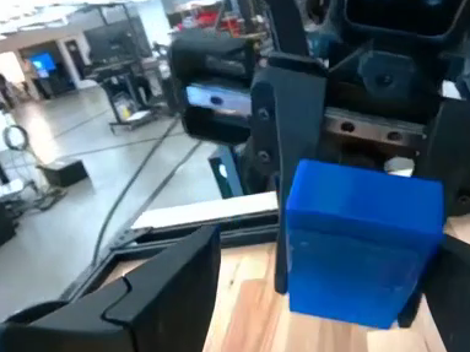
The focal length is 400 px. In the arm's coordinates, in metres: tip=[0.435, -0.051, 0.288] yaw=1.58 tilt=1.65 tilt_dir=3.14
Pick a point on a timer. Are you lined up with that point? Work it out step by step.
Timer: at (365, 241)
Where the gripper would land if lowered vertically: (326, 295)
Error right in the picture: about 0.011 m
Error up in the picture: about -0.017 m (measured in the arm's xy plane; from this camera angle, the point appears above the landing spot)
Picture right, in the arm's axes = (cos(yaw), sin(yaw)) = (cos(1.58), sin(1.58)) = (-0.009, 1.000)
Picture up, in the arm's axes = (-sin(yaw), cos(yaw)) = (-1.000, -0.009)
Move = error right * picture right + error up * picture up = 0.011 * (-0.009, 1.000) + (-0.017) * (-1.000, -0.009) = (0.017, 0.011) m
Target = tip + move = (0.435, -0.051) + (0.017, 0.011) = (0.452, -0.040) m
Distance to move = sqrt(0.017^2 + 0.011^2) = 0.02025 m
Lined up (within 0.02 m)? 0.02025 >= 0.02, so no
